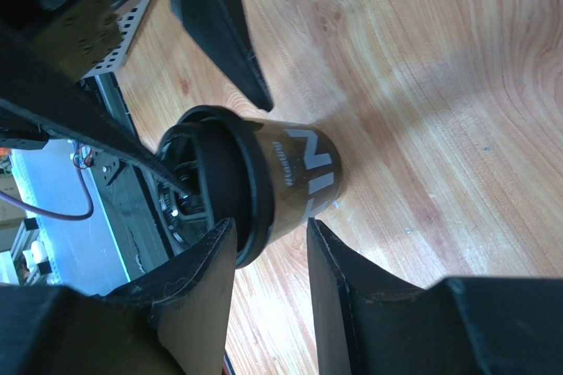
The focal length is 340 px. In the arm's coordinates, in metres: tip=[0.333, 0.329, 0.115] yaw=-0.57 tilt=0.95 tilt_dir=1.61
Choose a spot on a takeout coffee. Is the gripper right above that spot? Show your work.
Takeout coffee: at (302, 171)
Going straight down, the gripper lands at: (365, 193)
Offset right in the picture ≈ -0.012 m
Offset up in the picture ≈ 0.020 m
Picture right, in the arm's axes = (cos(yaw), sin(yaw)) = (cos(-0.57), sin(-0.57)) = (0.842, -0.540)
Picture up, in the arm's axes = (-sin(yaw), cos(yaw)) = (0.540, 0.842)
Move = offset right * picture right + offset up * picture up = -0.012 * (0.842, -0.540) + 0.020 * (0.540, 0.842) = (0.001, 0.023) m
Goal = tip + move = (0.333, 0.329) + (0.001, 0.023) = (0.334, 0.352) m
Length of the move = sqrt(0.001^2 + 0.023^2) = 0.023 m
Lined up (within 0.02 m)? 0.023 >= 0.02, so no
